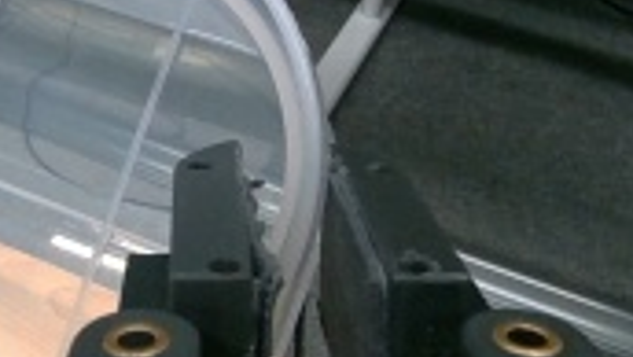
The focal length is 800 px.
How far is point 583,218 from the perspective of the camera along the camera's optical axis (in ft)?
4.350

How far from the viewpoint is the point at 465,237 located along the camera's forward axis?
1.264 meters

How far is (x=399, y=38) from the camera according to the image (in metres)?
1.591

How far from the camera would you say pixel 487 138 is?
1.426 meters

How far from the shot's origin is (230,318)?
80 millimetres

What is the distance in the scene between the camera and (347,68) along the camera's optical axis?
4.809 feet

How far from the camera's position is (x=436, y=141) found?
1402 millimetres

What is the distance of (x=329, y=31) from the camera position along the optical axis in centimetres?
156.7

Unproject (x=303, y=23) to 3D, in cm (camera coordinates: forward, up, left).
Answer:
(157.8, 30.5, 3.0)

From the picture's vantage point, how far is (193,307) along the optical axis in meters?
0.079

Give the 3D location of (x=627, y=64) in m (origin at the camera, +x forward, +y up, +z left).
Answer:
(1.631, 0.223, -0.595)
